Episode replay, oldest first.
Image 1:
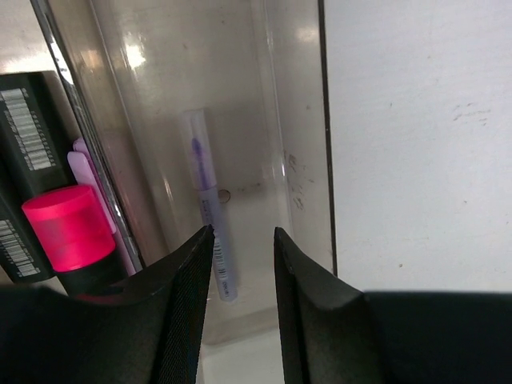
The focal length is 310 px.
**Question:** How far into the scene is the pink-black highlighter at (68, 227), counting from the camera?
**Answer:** about 0.130 m

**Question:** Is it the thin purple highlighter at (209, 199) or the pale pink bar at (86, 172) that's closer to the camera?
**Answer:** the pale pink bar

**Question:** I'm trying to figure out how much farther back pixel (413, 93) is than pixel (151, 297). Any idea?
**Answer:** about 0.112 m

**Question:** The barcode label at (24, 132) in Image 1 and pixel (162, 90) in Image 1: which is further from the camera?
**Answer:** pixel (162, 90) in Image 1

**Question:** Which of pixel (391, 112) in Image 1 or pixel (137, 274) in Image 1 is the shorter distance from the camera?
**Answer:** pixel (137, 274) in Image 1

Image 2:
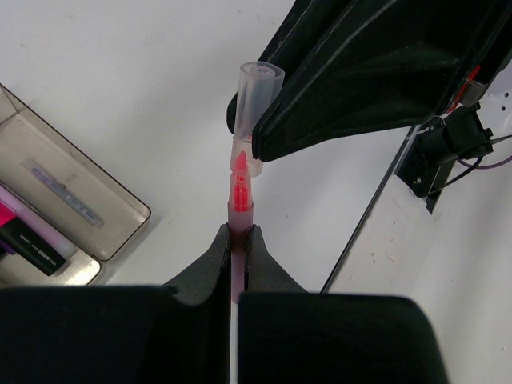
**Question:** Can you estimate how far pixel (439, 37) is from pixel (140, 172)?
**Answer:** about 0.393 m

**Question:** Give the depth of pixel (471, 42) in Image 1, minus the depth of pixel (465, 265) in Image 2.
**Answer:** -0.432 m

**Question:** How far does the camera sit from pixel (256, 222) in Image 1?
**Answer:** about 0.188 m

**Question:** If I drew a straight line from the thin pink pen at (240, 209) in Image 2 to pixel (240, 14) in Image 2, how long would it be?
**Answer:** about 0.551 m

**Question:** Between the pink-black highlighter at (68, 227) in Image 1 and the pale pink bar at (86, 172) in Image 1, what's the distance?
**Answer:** about 0.024 m

